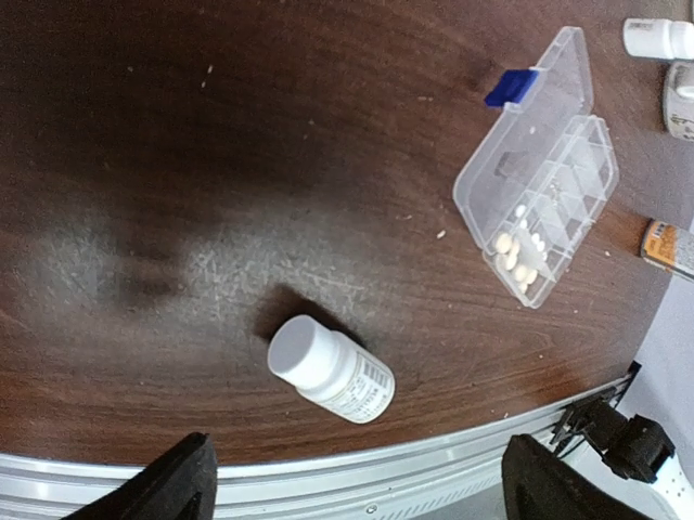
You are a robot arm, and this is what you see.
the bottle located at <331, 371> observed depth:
15 cm
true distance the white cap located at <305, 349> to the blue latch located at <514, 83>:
15 cm
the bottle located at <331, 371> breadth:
3 cm
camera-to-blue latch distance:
14 cm
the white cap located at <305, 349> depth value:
14 cm
